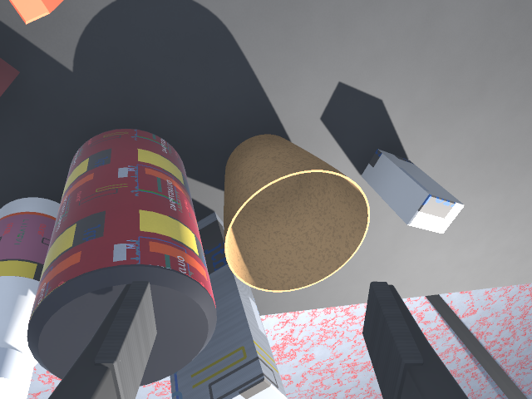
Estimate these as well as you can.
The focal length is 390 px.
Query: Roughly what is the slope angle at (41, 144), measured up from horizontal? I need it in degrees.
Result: 0 deg
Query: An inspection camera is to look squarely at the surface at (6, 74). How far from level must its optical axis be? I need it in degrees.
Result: 0 deg
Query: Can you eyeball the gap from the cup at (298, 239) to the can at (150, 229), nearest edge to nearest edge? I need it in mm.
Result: 12 millimetres
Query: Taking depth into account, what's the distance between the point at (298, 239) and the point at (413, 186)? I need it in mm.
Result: 80 millimetres
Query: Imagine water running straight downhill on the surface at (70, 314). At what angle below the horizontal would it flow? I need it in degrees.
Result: 0 deg
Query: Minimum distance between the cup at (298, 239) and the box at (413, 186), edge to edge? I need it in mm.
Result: 39 millimetres
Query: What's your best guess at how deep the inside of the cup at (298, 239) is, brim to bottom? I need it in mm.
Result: 69 millimetres
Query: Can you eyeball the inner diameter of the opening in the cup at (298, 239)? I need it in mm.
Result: 78 millimetres
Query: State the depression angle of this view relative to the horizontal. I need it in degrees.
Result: 52 deg
